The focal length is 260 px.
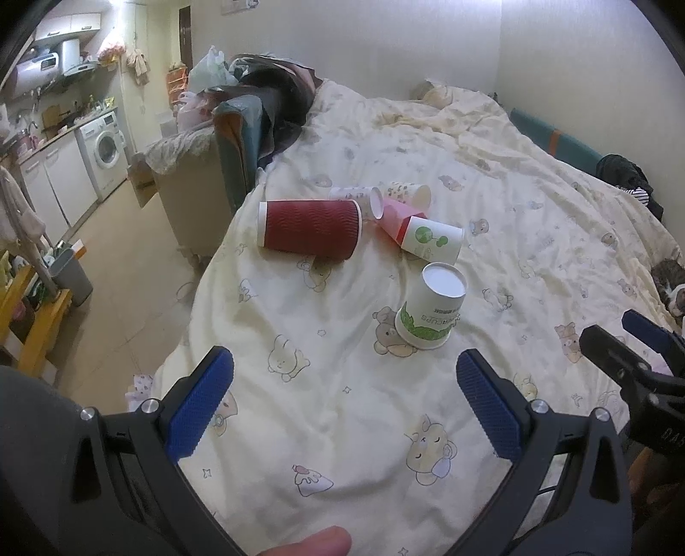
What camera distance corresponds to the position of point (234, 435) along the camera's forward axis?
0.551 feet

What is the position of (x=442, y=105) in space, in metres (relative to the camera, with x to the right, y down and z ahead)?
(0.525, -0.903, 1.132)

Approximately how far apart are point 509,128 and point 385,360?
4.235 feet

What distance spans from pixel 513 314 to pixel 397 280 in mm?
185

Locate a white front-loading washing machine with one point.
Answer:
(105, 148)

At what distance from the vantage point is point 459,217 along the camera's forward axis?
0.487 metres

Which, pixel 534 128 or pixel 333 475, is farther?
pixel 534 128

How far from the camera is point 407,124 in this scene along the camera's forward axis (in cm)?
105.6

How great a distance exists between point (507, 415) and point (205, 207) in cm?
95.5

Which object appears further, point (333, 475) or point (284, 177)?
point (284, 177)

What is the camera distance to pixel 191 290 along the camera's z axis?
38.92 inches

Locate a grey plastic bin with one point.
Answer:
[71, 276]

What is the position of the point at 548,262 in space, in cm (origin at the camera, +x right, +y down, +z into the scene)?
(39.7, -2.4, 40.0)

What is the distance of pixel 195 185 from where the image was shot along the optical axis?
733 mm

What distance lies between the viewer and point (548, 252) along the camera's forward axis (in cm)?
42.0

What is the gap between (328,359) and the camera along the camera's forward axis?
0.269 metres

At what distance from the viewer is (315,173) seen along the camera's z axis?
1.667 ft

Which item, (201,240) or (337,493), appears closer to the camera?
(337,493)

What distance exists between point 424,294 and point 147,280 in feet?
4.146
